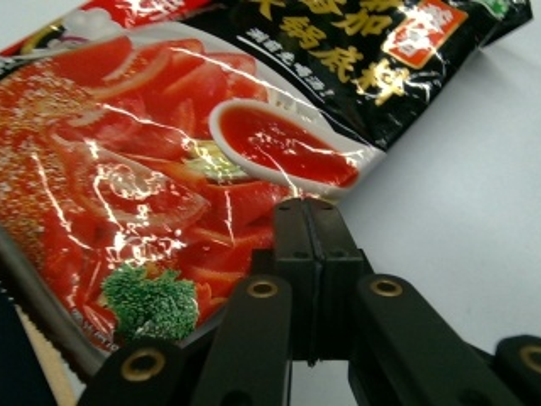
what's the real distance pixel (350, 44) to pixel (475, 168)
roughly 2.7 in
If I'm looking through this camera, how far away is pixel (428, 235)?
roughly 5.1 in
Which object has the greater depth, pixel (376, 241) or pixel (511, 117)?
pixel (511, 117)
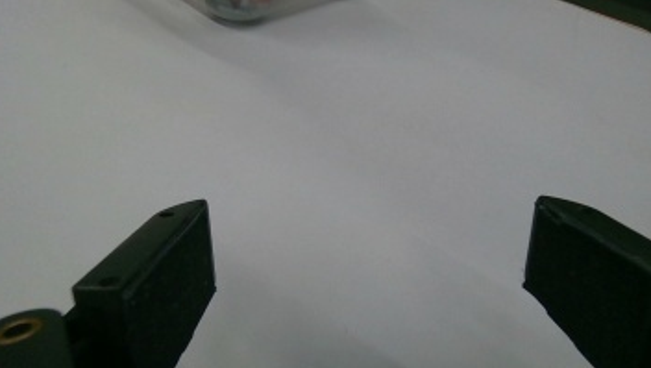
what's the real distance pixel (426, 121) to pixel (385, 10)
roughly 5.2 in
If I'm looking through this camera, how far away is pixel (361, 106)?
roughly 8.6 in
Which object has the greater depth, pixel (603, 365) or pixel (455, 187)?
pixel (455, 187)
